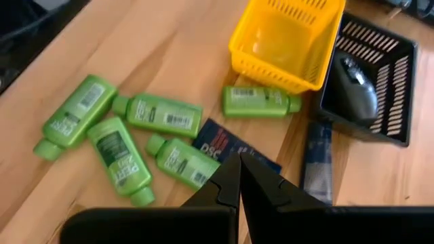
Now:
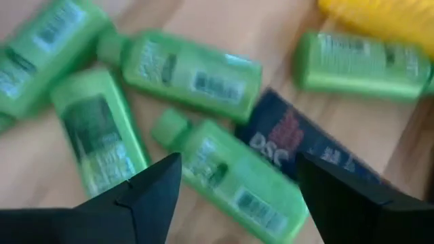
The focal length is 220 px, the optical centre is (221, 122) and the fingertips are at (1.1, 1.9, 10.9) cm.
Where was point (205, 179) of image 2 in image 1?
[176, 168]
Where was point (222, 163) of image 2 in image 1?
[185, 160]
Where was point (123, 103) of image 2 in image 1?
[128, 134]
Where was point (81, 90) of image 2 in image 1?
[105, 129]
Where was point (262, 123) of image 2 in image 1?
[206, 137]
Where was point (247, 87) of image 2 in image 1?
[195, 119]
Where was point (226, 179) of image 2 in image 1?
[186, 167]
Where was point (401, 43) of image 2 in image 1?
[274, 89]
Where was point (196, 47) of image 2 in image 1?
[166, 101]
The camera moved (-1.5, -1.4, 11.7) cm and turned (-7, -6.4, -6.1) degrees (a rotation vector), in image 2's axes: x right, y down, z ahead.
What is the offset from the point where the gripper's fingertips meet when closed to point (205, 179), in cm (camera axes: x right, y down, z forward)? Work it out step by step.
In image 1: (176, 168)
Lens distortion: small
Corrected for the turn = (176, 168) rotated by (7, 6.4, 6.1) degrees = (199, 136)
Parallax in y = 136 - 179 = -43 px
Pixels from centre = 136 - 122 = 14 px
Depth = (focal length · move down - pixels from centre · move ahead) / parallax = (220 · (-1.4) - 14 · 11.7) / (-43) = (-308 - 163.8) / (-43) = -471.8 / (-43) = 11.0 cm
Right of the camera = (x - centre x) · depth / focal length = (205 - 221) · 11.0 / 220 = -0.8 cm
Down from the camera = (y - centre y) · depth / focal length = (179 - 122) · 11.0 / 220 = 2.9 cm
Offset = (right, down, depth) - fingertips = (-0.8, 2.9, 11.0) - (1.1, 1.9, 10.9) = (-1.9, 1.0, 0.1) cm
Would the fingertips close on that exact spot? yes
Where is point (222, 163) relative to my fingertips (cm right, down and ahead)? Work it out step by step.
In image 1: (185, 160)
Lens distortion: small
Corrected for the turn = (185, 160) rotated by (7, 6.4, 6.1) degrees = (208, 130)
Parallax in y = 130 - 163 = -33 px
Pixels from centre = 130 - 122 = 8 px
Depth = (focal length · move down - pixels from centre · move ahead) / parallax = (220 · (-1.4) - 8 · 11.7) / (-33) = (-308 - 93.6) / (-33) = -401.6 / (-33) = 12.2 cm
Right of the camera = (x - centre x) · depth / focal length = (222 - 221) · 12.2 / 220 = 0.1 cm
Down from the camera = (y - centre y) · depth / focal length = (163 - 122) · 12.2 / 220 = 2.3 cm
Offset = (right, down, depth) - fingertips = (0.1, 2.3, 12.2) - (1.1, 1.9, 10.9) = (-1.0, 0.4, 1.3) cm
Would the fingertips close on that exact spot? maybe
